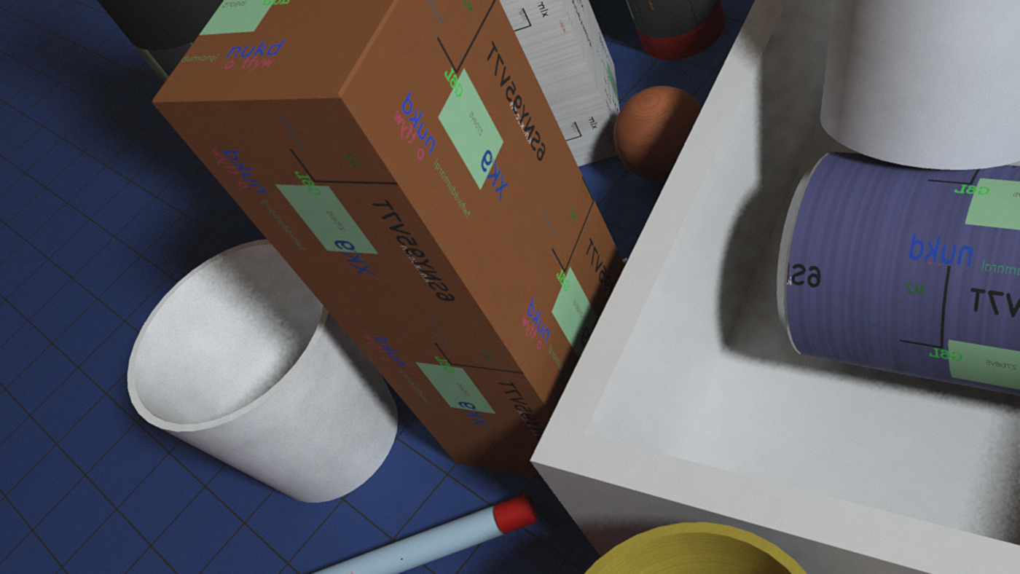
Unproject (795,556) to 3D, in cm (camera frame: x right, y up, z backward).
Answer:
(8.1, -7.6, -30.1)

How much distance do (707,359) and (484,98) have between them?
151 millimetres

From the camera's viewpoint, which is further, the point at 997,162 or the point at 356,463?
the point at 356,463

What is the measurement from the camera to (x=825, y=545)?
284 mm

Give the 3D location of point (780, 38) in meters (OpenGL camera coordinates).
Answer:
(0.107, 0.098, -0.422)

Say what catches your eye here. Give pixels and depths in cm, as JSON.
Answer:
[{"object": "box", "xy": [411, 199], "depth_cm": 28.5}]

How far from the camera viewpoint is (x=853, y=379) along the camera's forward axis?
0.39 meters

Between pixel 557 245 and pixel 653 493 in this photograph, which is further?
pixel 557 245

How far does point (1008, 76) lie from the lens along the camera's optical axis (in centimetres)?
32.6

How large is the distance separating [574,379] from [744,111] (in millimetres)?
130

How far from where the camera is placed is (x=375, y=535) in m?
0.43

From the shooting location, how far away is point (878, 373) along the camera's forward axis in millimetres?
389

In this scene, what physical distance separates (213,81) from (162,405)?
18.0 cm

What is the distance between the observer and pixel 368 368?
43.3 centimetres

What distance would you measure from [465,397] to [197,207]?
1.000ft

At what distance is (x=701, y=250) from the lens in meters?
0.39

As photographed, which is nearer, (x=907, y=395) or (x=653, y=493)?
(x=653, y=493)

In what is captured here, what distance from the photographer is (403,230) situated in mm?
298
